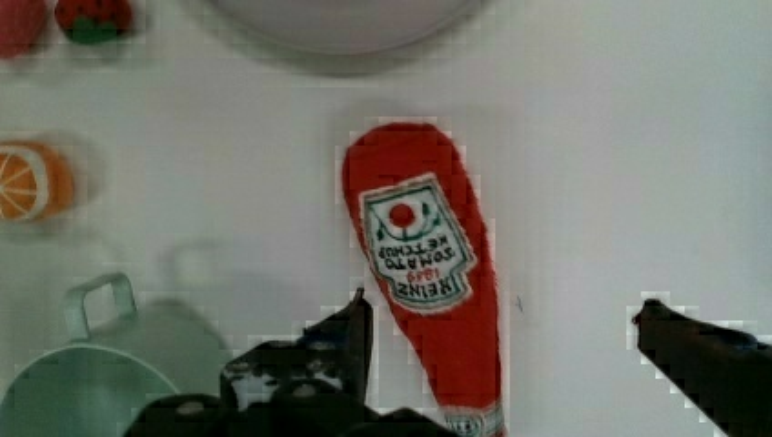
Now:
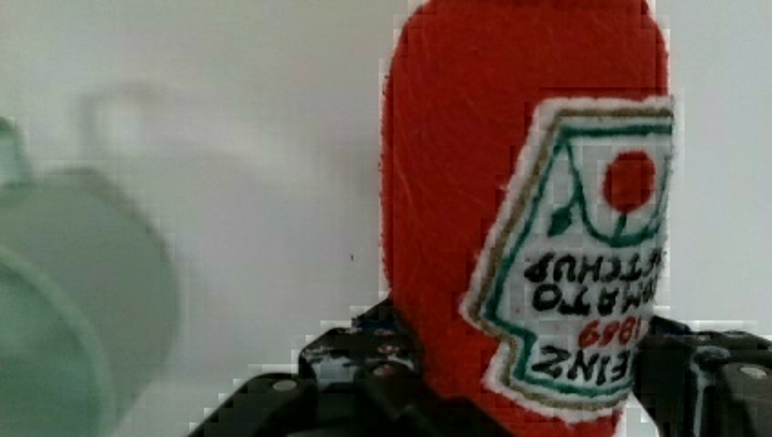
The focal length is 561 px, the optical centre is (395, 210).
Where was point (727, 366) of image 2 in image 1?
on the gripper
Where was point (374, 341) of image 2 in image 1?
on the gripper
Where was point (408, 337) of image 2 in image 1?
on the gripper
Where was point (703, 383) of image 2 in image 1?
on the gripper
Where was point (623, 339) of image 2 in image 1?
moved
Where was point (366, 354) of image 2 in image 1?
on the gripper
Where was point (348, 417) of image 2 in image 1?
on the gripper
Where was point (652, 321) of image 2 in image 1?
on the gripper
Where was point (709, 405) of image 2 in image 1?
on the gripper
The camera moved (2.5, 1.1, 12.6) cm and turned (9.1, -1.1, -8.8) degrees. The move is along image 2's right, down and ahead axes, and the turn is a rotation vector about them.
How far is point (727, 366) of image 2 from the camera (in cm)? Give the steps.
In image 1: it moves with the camera, so can't triangulate
Depth: about 11.4 cm
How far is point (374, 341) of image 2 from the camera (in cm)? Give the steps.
In image 1: it moves with the camera, so can't triangulate
Depth: about 12.4 cm
